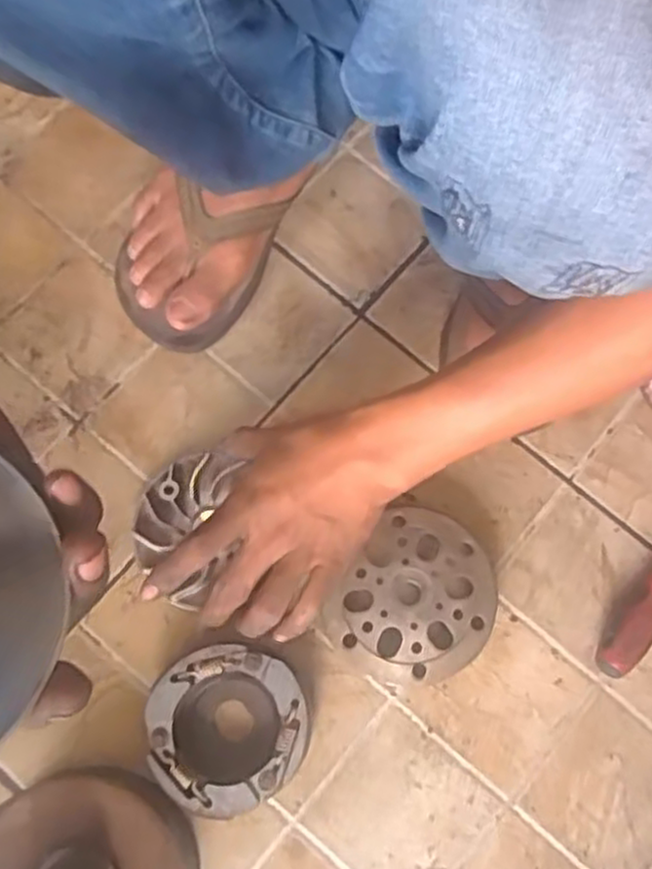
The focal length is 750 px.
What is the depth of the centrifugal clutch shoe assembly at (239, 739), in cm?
49.2
